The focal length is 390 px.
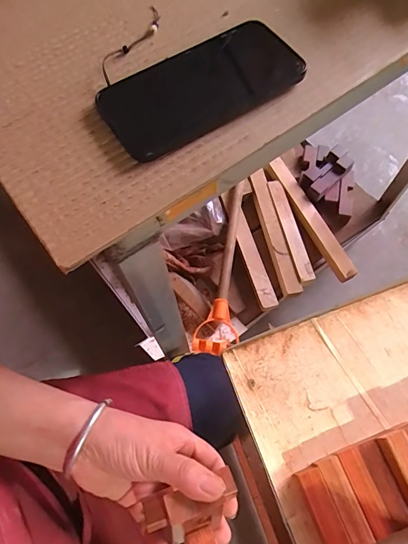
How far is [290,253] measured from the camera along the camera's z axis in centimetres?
92.3

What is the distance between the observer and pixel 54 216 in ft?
0.915

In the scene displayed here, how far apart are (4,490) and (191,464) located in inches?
6.88

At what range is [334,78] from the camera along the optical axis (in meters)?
0.334

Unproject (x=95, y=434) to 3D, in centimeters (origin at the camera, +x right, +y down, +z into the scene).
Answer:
(-9.1, 13.6, 32.7)

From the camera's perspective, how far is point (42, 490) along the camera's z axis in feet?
1.268

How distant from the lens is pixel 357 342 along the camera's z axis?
46.0 cm

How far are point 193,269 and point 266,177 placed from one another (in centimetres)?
31.3

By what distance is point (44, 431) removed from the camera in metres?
0.330

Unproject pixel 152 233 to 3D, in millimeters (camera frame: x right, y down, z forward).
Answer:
(-42, -31, 316)

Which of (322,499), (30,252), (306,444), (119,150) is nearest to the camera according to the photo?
(119,150)

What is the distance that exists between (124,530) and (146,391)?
0.165 meters

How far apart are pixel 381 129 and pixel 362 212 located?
478mm

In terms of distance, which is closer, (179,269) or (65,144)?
(65,144)

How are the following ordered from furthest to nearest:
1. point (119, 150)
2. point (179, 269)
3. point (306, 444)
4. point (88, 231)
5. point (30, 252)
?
point (30, 252)
point (179, 269)
point (306, 444)
point (119, 150)
point (88, 231)

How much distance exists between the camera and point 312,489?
15.04 inches

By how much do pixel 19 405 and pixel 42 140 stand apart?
21.8cm

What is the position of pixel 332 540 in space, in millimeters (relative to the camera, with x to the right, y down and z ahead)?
(121, 254, 368)

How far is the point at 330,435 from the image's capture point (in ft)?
1.378

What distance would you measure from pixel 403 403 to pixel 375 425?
4.2cm

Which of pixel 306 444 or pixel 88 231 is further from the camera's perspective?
pixel 306 444

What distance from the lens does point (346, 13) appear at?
367mm
